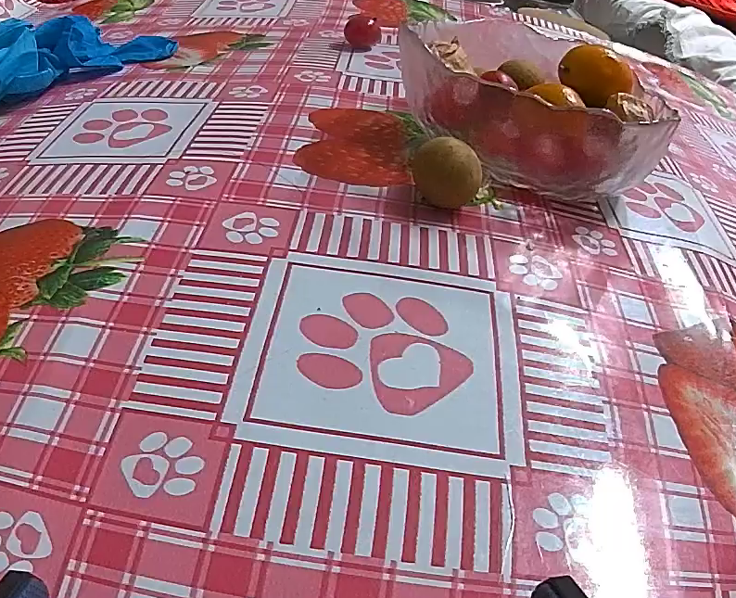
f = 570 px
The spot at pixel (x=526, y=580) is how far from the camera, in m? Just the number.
0.111
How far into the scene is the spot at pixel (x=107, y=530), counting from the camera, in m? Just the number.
0.108
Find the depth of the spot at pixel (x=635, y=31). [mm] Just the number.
1701
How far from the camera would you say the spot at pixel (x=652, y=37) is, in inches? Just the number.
62.2
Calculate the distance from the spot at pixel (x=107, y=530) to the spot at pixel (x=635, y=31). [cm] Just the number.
214.1
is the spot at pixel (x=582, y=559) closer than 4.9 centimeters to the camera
No
